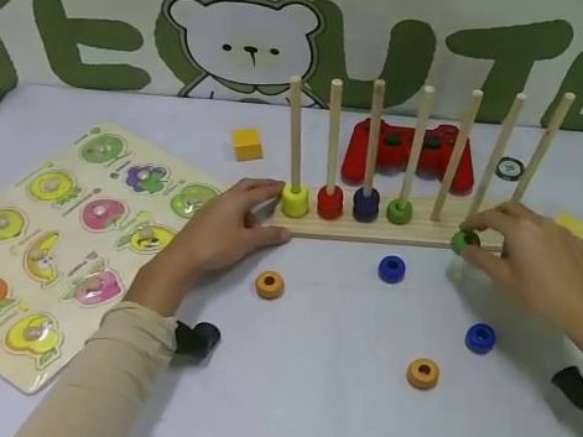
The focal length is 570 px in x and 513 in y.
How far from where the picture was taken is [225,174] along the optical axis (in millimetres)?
681

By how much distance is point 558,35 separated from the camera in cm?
60.2

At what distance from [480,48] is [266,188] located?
291mm

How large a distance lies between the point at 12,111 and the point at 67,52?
0.104 m

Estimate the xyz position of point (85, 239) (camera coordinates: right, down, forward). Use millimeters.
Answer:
(-212, 25, 629)

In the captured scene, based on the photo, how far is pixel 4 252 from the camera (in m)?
0.618

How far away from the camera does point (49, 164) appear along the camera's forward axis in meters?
0.692

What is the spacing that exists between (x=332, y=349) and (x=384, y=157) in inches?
10.56

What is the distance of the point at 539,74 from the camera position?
0.650m

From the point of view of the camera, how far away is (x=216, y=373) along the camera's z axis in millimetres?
538

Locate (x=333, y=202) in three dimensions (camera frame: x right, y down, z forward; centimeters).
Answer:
(4.6, -1.9, 60.8)

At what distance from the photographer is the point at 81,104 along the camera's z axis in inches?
29.78

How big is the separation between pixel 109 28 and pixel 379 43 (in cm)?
31.2

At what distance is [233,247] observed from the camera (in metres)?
0.551

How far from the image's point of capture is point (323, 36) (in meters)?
0.659

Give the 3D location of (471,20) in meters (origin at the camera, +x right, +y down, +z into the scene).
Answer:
(0.189, -0.232, 0.586)
